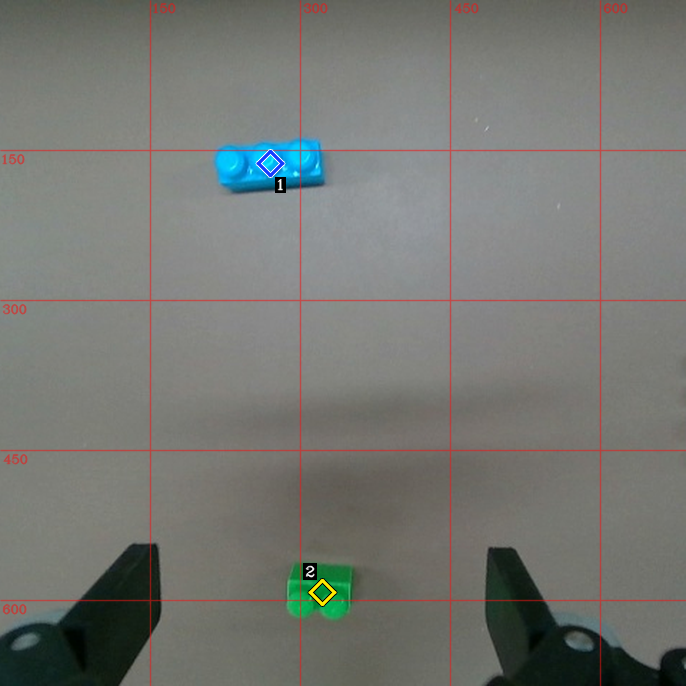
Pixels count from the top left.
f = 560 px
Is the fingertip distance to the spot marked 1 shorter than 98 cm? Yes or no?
Yes.

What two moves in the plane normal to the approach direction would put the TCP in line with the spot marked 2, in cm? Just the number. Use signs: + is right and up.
-2.7, -20.8

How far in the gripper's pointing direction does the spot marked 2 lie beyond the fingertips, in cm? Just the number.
35.8

